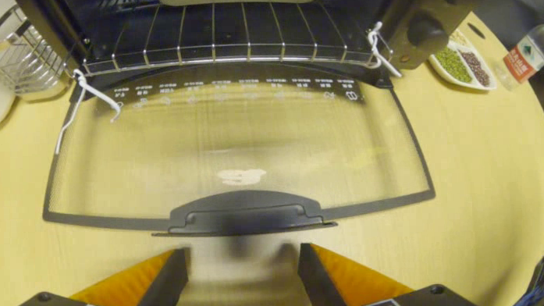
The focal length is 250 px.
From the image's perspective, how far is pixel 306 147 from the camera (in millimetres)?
195

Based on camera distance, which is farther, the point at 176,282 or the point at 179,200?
the point at 179,200

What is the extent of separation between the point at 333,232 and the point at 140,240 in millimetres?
141

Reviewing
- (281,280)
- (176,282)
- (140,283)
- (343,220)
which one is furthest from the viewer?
(343,220)

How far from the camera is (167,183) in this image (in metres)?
0.17

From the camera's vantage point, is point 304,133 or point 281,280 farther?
point 304,133

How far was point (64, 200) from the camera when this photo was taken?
0.15 m

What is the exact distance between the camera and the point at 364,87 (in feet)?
0.74

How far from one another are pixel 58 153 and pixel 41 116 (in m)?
0.06

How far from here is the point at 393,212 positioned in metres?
0.18

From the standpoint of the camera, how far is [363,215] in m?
0.18

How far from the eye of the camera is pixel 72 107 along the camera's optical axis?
17.8 cm

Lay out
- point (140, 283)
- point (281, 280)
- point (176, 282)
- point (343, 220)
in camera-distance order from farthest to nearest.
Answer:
1. point (343, 220)
2. point (281, 280)
3. point (176, 282)
4. point (140, 283)

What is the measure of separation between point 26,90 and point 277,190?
277 millimetres

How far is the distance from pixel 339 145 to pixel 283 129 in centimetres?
4.8

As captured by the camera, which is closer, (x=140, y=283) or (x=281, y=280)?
(x=140, y=283)

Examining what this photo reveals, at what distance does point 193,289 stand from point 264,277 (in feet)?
0.17

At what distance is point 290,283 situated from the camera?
155mm

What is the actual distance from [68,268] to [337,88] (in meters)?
0.30

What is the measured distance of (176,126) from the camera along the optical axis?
7.36 inches

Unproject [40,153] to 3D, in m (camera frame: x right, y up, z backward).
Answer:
(-0.217, -0.004, -0.162)

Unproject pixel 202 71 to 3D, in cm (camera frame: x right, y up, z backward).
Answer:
(-6.2, 8.4, -20.9)

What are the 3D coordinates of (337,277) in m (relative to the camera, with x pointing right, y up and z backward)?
(0.035, -0.070, -0.108)
